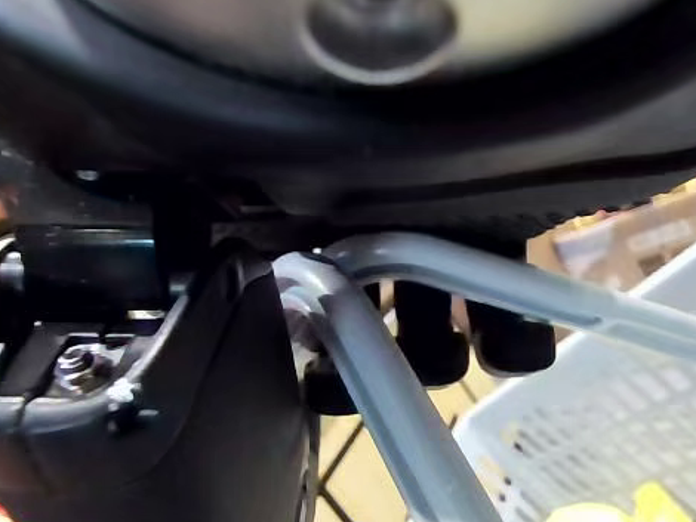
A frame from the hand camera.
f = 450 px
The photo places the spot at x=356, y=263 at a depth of 0.085 m.
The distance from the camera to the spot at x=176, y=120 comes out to 0.049 m.
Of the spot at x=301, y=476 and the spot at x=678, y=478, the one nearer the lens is the spot at x=301, y=476.
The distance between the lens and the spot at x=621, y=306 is 0.101 m.
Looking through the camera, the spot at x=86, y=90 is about 0.047 m away.
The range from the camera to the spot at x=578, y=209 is 0.071 m.
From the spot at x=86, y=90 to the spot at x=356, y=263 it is 0.051 m.
